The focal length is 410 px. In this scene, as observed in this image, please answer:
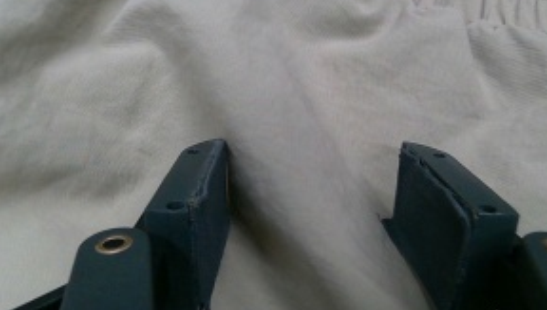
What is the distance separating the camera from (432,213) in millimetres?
82

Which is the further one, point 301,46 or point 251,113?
point 301,46

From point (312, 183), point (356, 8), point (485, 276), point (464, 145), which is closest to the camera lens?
point (485, 276)

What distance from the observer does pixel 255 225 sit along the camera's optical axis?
3.94 inches

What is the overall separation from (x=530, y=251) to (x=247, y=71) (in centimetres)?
8.0

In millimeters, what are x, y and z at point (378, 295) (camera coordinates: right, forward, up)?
(23, 90, -31)

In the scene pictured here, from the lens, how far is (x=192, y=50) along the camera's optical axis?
0.120 meters

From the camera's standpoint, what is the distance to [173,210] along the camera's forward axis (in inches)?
2.84

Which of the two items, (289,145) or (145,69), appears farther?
(145,69)

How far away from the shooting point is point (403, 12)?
15.5 cm

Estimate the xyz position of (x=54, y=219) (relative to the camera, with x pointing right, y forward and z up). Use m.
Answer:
(-0.055, 0.103, -0.016)

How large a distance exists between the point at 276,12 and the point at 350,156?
5.9cm

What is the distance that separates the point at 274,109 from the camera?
110mm

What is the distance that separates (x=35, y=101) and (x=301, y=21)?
0.087 metres

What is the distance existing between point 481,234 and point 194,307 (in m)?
0.052

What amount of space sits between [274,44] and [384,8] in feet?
0.172

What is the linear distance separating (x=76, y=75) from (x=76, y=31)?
22 mm

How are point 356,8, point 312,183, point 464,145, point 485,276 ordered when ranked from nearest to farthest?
point 485,276 → point 312,183 → point 464,145 → point 356,8

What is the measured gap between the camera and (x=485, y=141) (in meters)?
0.123

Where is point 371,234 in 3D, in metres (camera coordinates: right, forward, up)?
(0.024, 0.099, -0.019)

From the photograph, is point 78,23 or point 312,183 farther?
point 78,23

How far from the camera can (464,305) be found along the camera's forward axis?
0.239ft

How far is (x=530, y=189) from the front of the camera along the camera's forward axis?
0.366 ft
